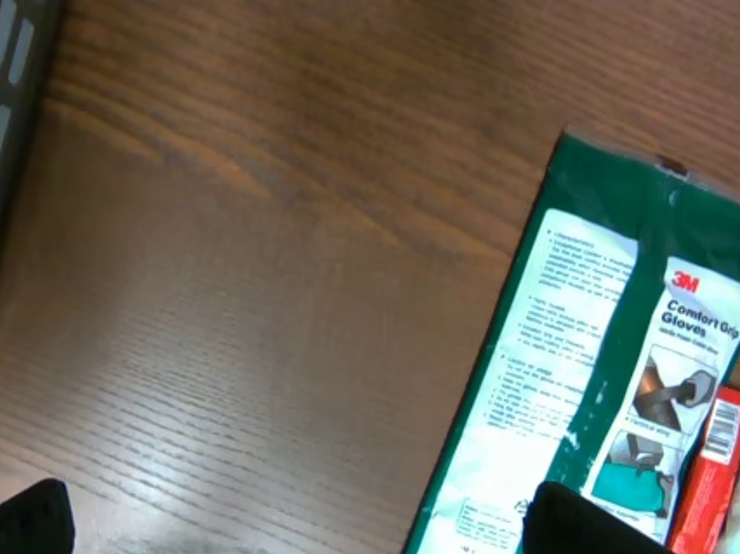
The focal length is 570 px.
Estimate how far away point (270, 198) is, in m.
0.291
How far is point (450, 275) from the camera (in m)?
0.299
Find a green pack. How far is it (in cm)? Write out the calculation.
Position in the image: (643, 268)
Edge pixels: (472, 372), (687, 452)
Span in the image = √((687 - 472)² + (452 - 372)²) = 229 px
Actual span ≈ 12.1 cm
Distance from the camera = focal length × actual span / span in the image = 570 × 12.1 / 229 = 30.1 cm
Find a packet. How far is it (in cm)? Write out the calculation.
Position in the image: (709, 487)
Edge pixels: (691, 470), (734, 484)
Span in the image = √((734 - 691)² + (484 - 470)²) = 45 px
Actual span ≈ 2.4 cm
Distance from the camera = focal length × actual span / span in the image = 570 × 2.4 / 45 = 30.4 cm
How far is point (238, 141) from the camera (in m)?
0.288
